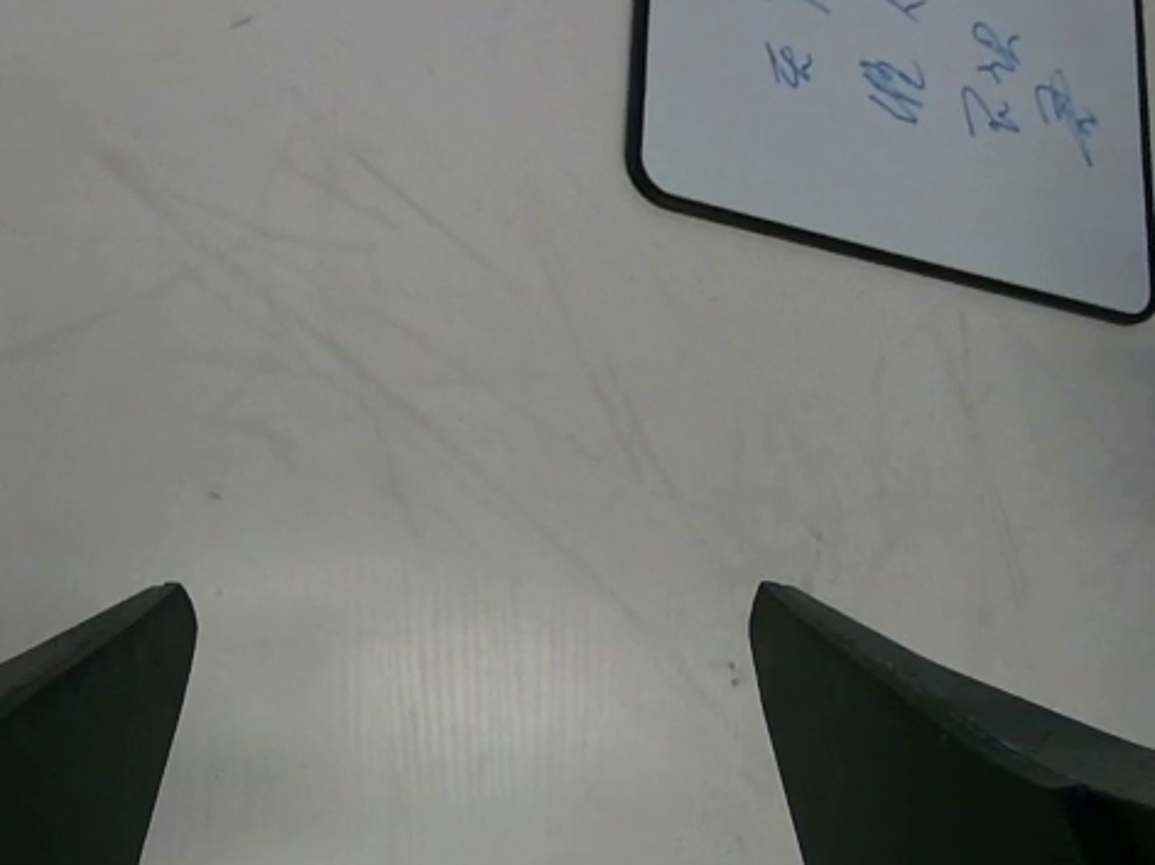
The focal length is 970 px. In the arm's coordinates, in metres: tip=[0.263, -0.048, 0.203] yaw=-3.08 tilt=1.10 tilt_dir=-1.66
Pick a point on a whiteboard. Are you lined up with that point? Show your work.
Whiteboard: at (896, 77)
Spot straight below the gripper: (312, 646)
Error right in the image ≈ 0.267 m
Error up in the image ≈ 0.271 m
Image right, in the arm's axes = (cos(yaw), sin(yaw)) = (cos(-3.08), sin(-3.08)) = (-0.998, -0.062)
Image up, in the arm's axes = (-sin(yaw), cos(yaw)) = (0.062, -0.998)
Move = error right × image right + error up × image up = 0.267 × (-0.998, -0.062) + 0.271 × (0.062, -0.998) = (-0.250, -0.287) m
Target = tip + move = (0.263, -0.048) + (-0.250, -0.287) = (0.013, -0.335) m
Length of the move = √((-0.250)² + (-0.287)²) = 0.381 m
Lined up (within 0.02 m)? 0.381 ≥ 0.02, so no
